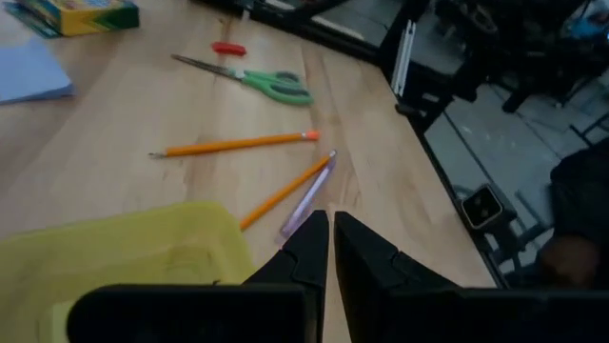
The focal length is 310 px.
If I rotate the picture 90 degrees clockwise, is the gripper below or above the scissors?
below

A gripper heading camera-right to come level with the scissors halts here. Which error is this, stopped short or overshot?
overshot

